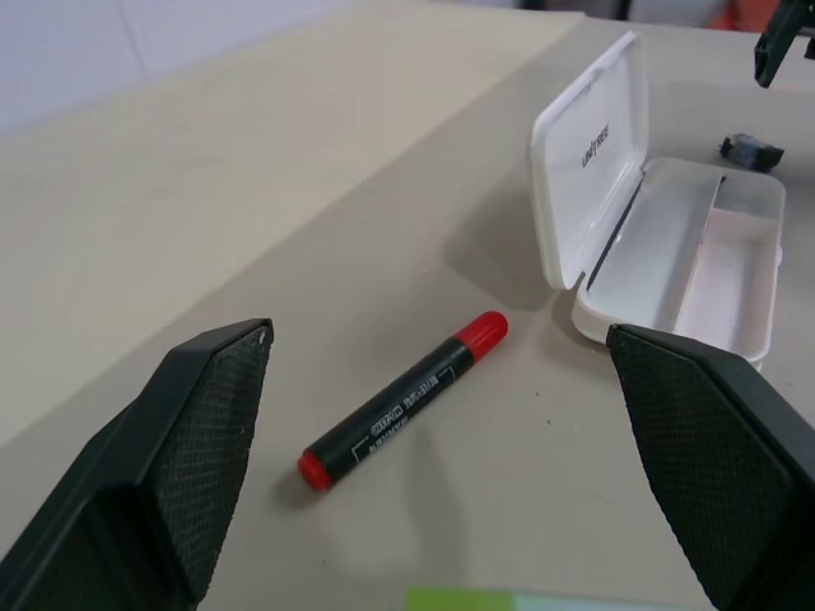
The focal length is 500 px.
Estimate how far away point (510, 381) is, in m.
0.226
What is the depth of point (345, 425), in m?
0.197
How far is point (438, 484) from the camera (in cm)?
18.7
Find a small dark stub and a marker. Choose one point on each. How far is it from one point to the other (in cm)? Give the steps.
Small dark stub: pixel (751, 152), depth ≈ 35.3 cm
Marker: pixel (405, 399), depth ≈ 20.7 cm
Difference across the image ≈ 28.8 cm
Depth difference = 35.3 - 20.7 = 14.6 cm
Total distance = sqrt(difference across the image^2 + depth difference^2) = sqrt(28.8^2 + 14.6^2) = 32.3 cm
